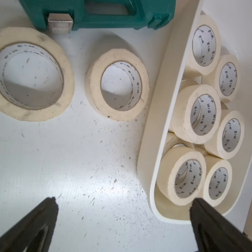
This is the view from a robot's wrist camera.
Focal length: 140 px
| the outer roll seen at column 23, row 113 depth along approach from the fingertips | 11.3cm |
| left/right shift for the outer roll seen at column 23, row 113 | 13.5cm to the left |
